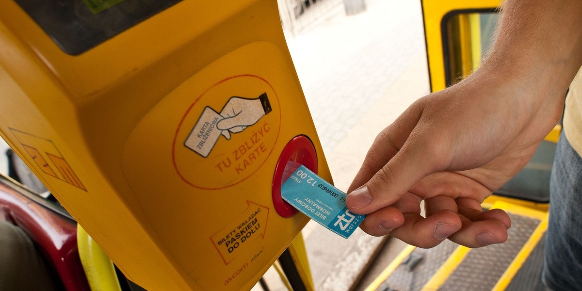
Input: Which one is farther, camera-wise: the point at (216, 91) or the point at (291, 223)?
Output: The point at (291, 223)
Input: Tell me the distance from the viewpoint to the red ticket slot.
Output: Roughly 528mm
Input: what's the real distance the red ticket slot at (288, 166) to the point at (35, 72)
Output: Roughly 224mm
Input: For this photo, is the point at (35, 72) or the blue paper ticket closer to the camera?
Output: The point at (35, 72)
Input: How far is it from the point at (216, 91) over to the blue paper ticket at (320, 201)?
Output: Roughly 144mm
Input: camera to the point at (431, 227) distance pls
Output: Roughly 580mm
